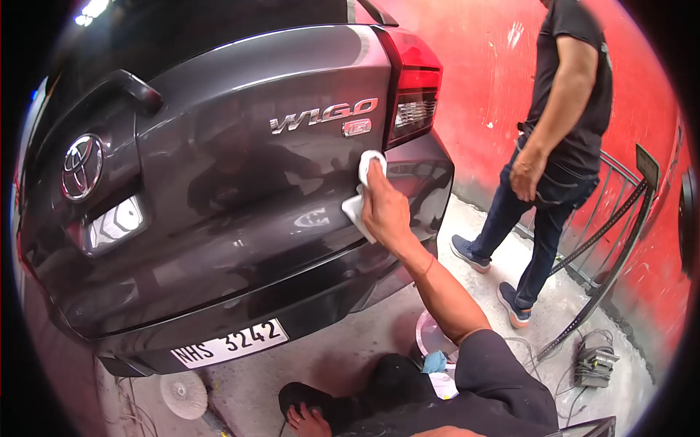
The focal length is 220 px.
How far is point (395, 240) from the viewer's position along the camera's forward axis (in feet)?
1.18

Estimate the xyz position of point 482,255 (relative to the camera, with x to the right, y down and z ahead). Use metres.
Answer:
(0.695, 0.178, 1.075)

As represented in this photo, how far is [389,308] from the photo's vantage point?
3.274 feet

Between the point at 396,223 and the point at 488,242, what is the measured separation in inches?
34.33

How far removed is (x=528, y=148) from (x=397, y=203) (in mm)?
430

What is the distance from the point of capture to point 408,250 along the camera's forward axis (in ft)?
1.17

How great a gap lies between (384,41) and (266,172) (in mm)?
471

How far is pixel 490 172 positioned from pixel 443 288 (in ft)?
6.14

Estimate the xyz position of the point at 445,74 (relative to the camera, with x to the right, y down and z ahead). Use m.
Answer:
(0.875, -1.440, 1.683)

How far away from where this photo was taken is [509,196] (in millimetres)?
771

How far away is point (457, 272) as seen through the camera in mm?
1149

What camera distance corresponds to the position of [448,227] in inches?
54.02

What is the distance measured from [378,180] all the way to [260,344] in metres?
0.56

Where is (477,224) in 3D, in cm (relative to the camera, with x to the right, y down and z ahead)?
(93.3, 1.2, 153.1)

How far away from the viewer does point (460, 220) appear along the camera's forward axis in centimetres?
148.0

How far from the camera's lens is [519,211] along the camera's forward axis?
2.549 feet

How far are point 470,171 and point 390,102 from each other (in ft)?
6.27

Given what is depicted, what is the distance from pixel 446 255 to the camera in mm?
1292
